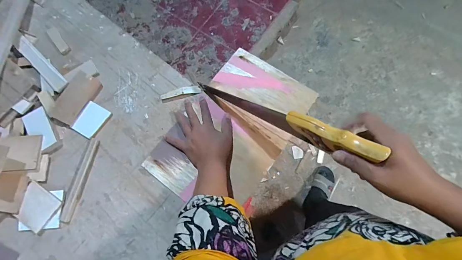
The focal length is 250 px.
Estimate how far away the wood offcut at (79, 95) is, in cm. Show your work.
Edges: (95, 78), (59, 122)
Actual size ≈ 13.4 cm
Size in the image = √((95 - 59)² + (122 - 78)²) = 57 px
Distance = focal length × actual size / size in the image = 250 × 13.4 / 57 = 58.8 cm
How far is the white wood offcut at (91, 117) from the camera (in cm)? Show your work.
Edges: (101, 106), (81, 134)
Actual size ≈ 7.9 cm
Size in the image = √((101 - 81)² + (134 - 106)²) = 34 px
Distance = focal length × actual size / size in the image = 250 × 7.9 / 34 = 58.1 cm
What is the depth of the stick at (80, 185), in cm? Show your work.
Edges: (95, 139), (63, 222)
Actual size ≈ 19.4 cm
Size in the image = √((95 - 63)² + (222 - 139)²) = 89 px
Distance = focal length × actual size / size in the image = 250 × 19.4 / 89 = 54.5 cm
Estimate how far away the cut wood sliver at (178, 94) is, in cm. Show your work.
Edges: (160, 99), (200, 88)
Actual size ≈ 9.8 cm
Size in the image = √((200 - 160)² + (99 - 88)²) = 41 px
Distance = focal length × actual size / size in the image = 250 × 9.8 / 41 = 59.8 cm
